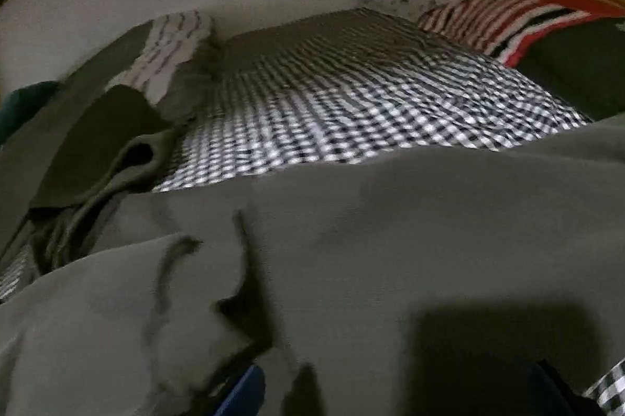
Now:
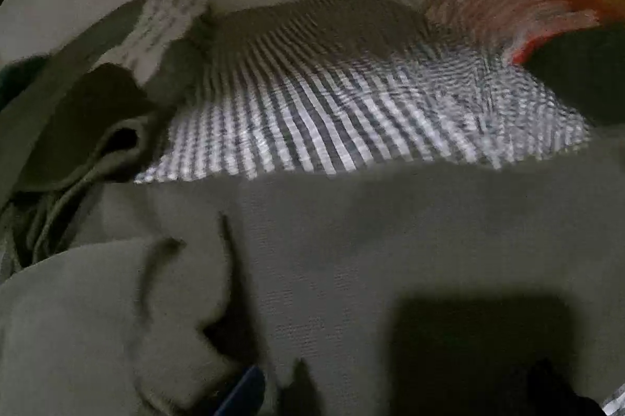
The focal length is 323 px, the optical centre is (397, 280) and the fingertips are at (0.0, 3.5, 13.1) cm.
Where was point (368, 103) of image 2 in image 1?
[373, 112]
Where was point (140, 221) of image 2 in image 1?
[158, 225]
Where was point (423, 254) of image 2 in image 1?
[431, 242]
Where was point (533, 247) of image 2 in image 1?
[534, 232]
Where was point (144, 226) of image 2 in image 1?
[161, 228]
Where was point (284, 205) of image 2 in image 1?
[297, 197]
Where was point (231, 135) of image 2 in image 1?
[243, 148]
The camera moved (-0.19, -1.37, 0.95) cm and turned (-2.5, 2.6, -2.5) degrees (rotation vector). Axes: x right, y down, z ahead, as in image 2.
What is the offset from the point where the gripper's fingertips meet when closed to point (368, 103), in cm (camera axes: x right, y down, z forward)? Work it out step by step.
Match in image 1: (373, 112)
Lens distortion: too large to triangulate
Estimated depth ≈ 27.7 cm
Right of the camera ≈ -2.9 cm
Down from the camera ≈ -17.1 cm
From the fingertips = (right, down, depth) − fingertips = (-2.9, -17.1, 27.7) − (0.0, 3.5, 13.1) = (-2.9, -20.6, 14.6) cm
Between the fingers? no
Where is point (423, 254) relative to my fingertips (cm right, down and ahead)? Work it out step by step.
Match in image 1: (431, 242)
Lens distortion: small
With the camera's turn undone = (431, 242) rotated by (2.5, -2.6, 2.5) degrees = (418, 229)
Shift in y = 229 − 254 = -25 px
Pixels from centre = 229 − 280 = -51 px
Depth = (focal length × move down − pixels from centre × move ahead) ÷ shift = (323 × (-1.37) − (-51) × 0.95) ÷ (-25) = (-442.51 − (-48.45)) ÷ (-25) = -394.06 ÷ (-25) = 15.8 cm
Right of the camera = (x − centre x) × depth ÷ focal length = (423 − 397) × 15.8 ÷ 323 = 1.3 cm
Down from the camera = (y − centre y) × depth ÷ focal length = (254 − 280) × 15.8 ÷ 323 = -1.3 cm
From the fingertips = (right, down, depth) − fingertips = (1.3, -1.3, 15.8) − (0.0, 3.5, 13.1) = (1.3, -4.8, 2.7) cm
Between the fingers? no
